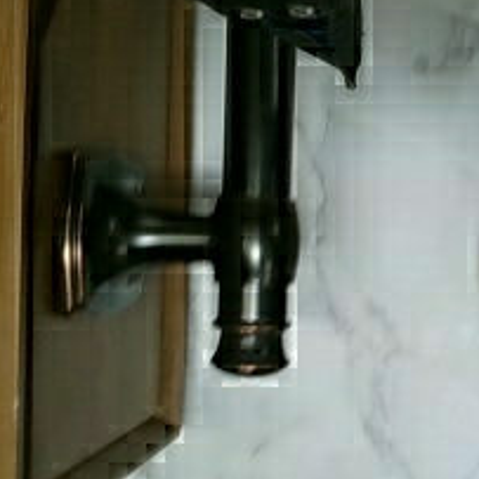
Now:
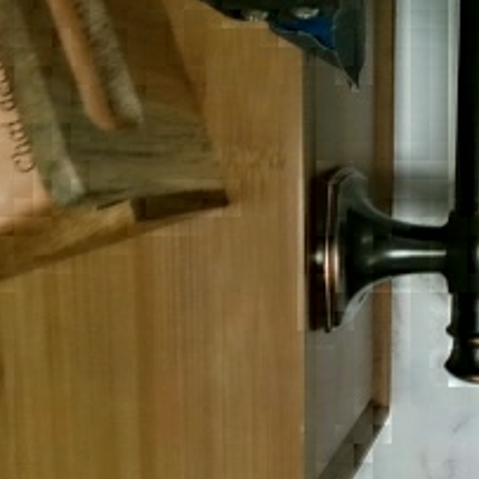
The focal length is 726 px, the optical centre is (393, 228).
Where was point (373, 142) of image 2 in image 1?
[165, 143]
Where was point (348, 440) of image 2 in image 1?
[113, 448]
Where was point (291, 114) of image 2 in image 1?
[13, 65]
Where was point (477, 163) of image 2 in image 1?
[244, 145]
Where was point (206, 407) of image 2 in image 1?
out of view
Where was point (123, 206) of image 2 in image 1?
out of view
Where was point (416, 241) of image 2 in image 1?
[172, 223]
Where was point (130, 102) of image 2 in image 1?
out of view
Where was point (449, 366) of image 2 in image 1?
[216, 361]
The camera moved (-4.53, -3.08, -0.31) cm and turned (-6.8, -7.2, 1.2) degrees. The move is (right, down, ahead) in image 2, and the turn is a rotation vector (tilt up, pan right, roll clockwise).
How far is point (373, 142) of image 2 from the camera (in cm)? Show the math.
Match in image 1: (165, 143)
Lens distortion: small
Corrected for the turn = (165, 143) rotated by (6.8, 7.2, -1.2) degrees = (256, 62)
Shift in x = 256 - 373 = -117 px
Pixels from centre = 256 - 393 = -137 px
Depth = (focal length · move right - pixels from centre · move ahead) / shift = (726 · (-4.53) - (-137) · (-0.31)) / (-117) = (-3288.78 - 42.47) / (-117) = -3331.25 / (-117) = 28.5 cm
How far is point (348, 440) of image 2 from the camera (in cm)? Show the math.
Match in image 1: (113, 448)
Lens distortion: small
Corrected for the turn = (113, 448) rotated by (6.8, 7.2, -1.2) degrees = (223, 355)
Shift in x = 223 - 348 = -125 px
Pixels from centre = 223 - 393 = -170 px
Depth = (focal length · move right - pixels from centre · move ahead) / shift = (726 · (-4.53) - (-170) · (-0.31)) / (-125) = (-3288.78 - 52.7) / (-125) = -3341.48 / (-125) = 26.7 cm
